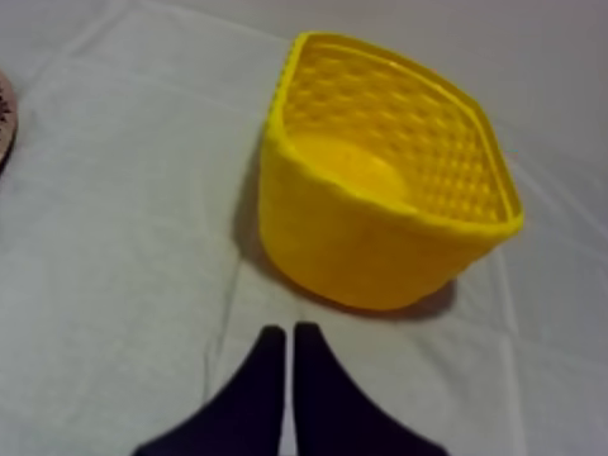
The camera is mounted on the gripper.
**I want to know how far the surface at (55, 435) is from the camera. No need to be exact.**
220 millimeters from the camera.

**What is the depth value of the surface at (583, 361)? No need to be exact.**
378 millimeters from the camera.

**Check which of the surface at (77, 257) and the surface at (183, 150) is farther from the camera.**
The surface at (183, 150).

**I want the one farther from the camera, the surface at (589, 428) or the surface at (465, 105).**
The surface at (465, 105) is further.

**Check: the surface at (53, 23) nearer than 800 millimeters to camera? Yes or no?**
Yes

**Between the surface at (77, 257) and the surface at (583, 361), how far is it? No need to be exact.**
Best guess: 418 millimeters.

